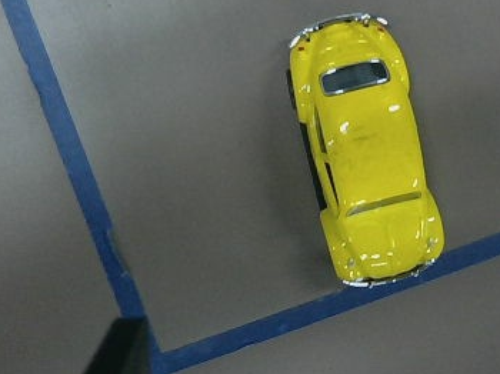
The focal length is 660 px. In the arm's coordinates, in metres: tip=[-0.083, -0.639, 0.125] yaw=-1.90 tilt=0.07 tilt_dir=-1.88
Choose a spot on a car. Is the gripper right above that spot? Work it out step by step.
Car: at (349, 80)
Spot straight below the gripper: (301, 201)
Error right in the picture: about 0.016 m
Error up in the picture: about 0.054 m
Picture right, in the arm's axes = (cos(yaw), sin(yaw)) = (cos(-1.90), sin(-1.90)) = (-0.323, -0.946)
Picture up, in the arm's axes = (-sin(yaw), cos(yaw)) = (0.946, -0.323)
Move = error right * picture right + error up * picture up = 0.016 * (-0.323, -0.946) + 0.054 * (0.946, -0.323) = (0.046, -0.033) m
Target = tip + move = (-0.083, -0.639) + (0.046, -0.033) = (-0.037, -0.672) m
Length of the move = sqrt(0.046^2 + (-0.033)^2) = 0.057 m
Lined up (within 0.02 m)? 0.057 >= 0.02, so no
